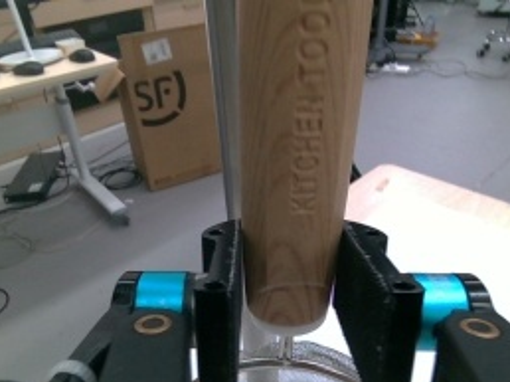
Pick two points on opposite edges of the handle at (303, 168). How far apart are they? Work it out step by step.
Physical size ≈ 2.3 cm
Edge pixels: (242, 168), (348, 168)
Size in pixels = 348 - 242 = 106 px
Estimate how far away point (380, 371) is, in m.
0.08
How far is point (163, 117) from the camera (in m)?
1.80
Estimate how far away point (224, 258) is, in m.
0.09
